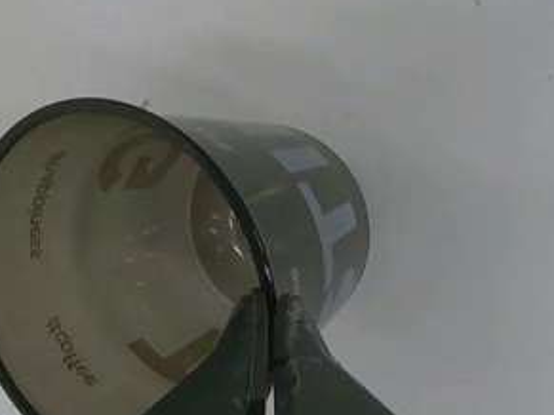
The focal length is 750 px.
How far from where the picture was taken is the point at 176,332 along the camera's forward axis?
22.4 centimetres

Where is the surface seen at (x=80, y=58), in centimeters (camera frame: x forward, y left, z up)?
(28.5, 7.5, 5.7)

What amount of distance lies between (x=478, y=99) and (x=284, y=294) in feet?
0.396

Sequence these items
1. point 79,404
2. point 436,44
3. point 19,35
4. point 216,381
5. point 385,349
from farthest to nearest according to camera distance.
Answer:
point 19,35
point 385,349
point 436,44
point 79,404
point 216,381

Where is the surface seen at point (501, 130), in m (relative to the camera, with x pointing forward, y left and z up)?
(0.235, -0.071, 0.024)

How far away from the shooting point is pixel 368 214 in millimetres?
258

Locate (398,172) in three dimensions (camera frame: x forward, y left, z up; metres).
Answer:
(0.250, -0.041, 0.012)

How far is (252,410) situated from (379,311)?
179mm

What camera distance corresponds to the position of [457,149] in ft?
0.793

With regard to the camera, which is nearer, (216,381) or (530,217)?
(216,381)

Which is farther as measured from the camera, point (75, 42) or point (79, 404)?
point (75, 42)

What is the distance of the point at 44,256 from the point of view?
19.6cm

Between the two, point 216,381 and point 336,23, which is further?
point 336,23

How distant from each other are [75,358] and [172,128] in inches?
2.96

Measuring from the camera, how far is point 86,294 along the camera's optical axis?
0.677 ft

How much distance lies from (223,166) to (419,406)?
150mm

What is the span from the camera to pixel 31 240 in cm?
19.2

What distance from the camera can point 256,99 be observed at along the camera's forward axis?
10.36 inches

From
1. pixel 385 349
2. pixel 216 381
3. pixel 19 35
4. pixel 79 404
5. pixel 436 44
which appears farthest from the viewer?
pixel 19 35

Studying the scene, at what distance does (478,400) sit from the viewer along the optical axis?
0.259m

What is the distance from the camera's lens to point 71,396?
18.7cm

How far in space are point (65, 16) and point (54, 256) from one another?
12.2 centimetres
